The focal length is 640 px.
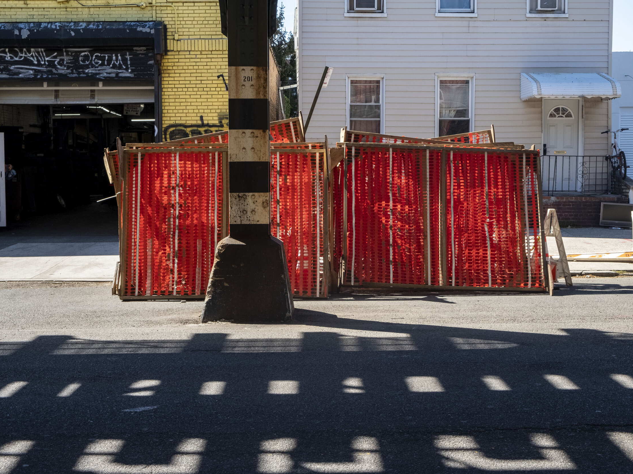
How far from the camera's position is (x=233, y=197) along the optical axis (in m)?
6.50

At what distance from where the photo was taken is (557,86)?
15.4m

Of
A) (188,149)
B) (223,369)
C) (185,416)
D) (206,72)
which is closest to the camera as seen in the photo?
(185,416)

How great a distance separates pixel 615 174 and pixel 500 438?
49.5ft

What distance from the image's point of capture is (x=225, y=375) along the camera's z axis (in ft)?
15.4

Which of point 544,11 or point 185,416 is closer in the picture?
point 185,416

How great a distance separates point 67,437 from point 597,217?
15.3 metres

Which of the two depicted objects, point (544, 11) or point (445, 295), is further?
point (544, 11)

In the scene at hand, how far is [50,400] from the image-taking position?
4202 mm

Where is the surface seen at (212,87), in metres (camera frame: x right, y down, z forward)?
(-2.34, -3.37, 14.49)

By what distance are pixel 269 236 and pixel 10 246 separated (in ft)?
27.9

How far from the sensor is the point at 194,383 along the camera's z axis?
4513 mm

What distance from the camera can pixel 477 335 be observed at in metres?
5.81

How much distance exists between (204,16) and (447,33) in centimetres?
620

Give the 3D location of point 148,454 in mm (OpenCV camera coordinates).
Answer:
(-881, 1146, 3393)

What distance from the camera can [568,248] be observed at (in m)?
12.2

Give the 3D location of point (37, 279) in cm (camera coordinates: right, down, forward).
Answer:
(-422, 64, 980)

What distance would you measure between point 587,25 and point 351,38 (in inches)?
242

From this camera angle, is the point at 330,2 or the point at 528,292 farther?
the point at 330,2

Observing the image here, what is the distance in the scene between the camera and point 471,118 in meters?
16.6

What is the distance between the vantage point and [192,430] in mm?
3695

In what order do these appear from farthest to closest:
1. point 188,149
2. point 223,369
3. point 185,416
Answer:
1. point 188,149
2. point 223,369
3. point 185,416

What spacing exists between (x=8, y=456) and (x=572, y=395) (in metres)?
3.38
